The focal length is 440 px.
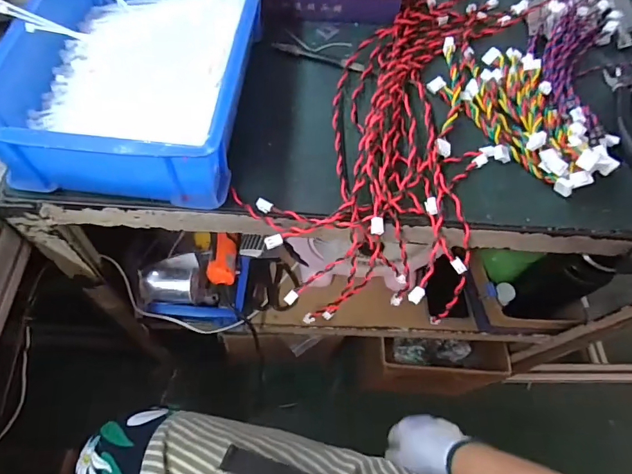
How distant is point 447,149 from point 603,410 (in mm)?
1044

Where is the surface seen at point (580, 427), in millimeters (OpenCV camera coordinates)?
(660, 479, 1128)

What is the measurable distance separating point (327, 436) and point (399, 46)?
942 mm

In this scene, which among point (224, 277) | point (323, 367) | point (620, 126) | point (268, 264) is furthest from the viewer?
point (323, 367)

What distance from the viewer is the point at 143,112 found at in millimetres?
455

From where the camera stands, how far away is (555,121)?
0.479 meters

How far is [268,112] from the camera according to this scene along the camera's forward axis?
473mm

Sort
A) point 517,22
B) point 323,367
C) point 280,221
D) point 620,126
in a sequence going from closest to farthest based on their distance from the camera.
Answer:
1. point 280,221
2. point 620,126
3. point 517,22
4. point 323,367

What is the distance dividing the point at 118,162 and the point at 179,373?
83.2cm

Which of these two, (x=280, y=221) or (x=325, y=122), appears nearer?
(x=280, y=221)

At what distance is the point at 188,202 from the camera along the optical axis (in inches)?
15.28

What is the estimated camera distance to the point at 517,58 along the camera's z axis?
1.753 ft

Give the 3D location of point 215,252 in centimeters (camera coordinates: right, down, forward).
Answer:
(-16.2, 2.5, 68.9)

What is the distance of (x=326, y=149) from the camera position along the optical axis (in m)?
0.453

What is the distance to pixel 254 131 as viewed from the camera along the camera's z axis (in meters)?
0.456

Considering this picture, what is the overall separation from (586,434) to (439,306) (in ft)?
2.225

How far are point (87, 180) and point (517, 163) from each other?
0.425 meters

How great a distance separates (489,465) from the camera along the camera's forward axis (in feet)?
1.372

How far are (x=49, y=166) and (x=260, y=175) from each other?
0.185m

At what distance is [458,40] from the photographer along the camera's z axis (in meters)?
0.544

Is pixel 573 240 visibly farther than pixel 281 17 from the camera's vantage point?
No

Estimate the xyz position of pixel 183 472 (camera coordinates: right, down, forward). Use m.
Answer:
(-0.131, 0.231, 0.421)

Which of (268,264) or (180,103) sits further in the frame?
(268,264)
